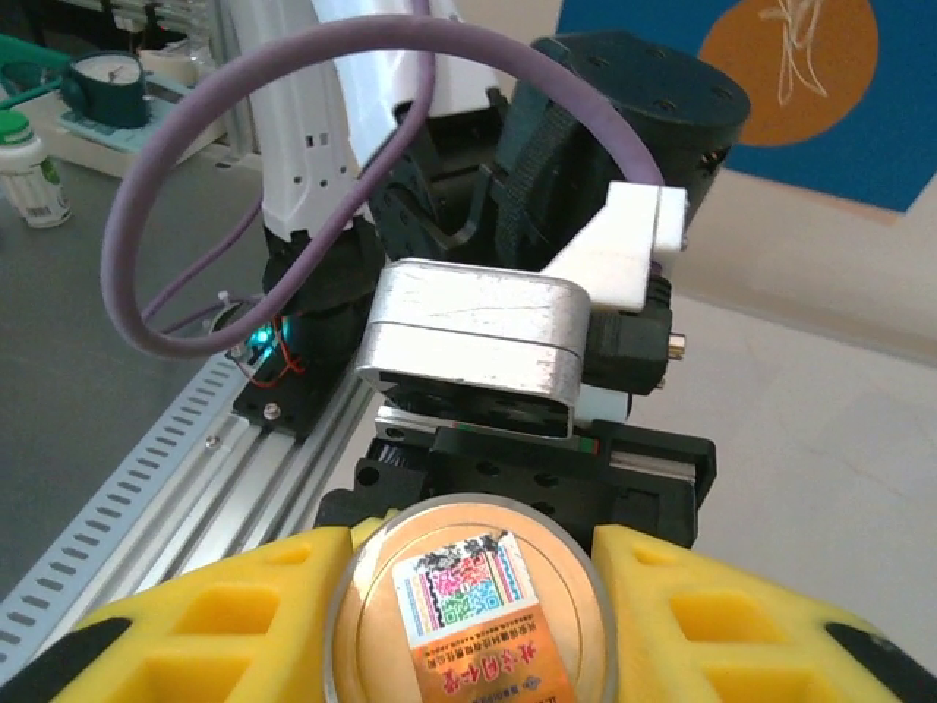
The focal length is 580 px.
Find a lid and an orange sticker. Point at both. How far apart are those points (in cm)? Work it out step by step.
Lid: pixel (398, 643), depth ≈ 7.3 cm
Orange sticker: pixel (483, 648), depth ≈ 7.2 cm
Gap in the image plane ≈ 1.1 cm
Depth gap = 7.3 - 7.2 = 0.1 cm
Total distance = √(gap in the image plane² + depth gap²) = √(1.1² + 0.1²) = 1.1 cm
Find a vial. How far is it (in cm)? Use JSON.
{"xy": [31, 182], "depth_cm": 56.7}
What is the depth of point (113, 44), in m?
1.125
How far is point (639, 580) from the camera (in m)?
0.073
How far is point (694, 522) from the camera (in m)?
0.142
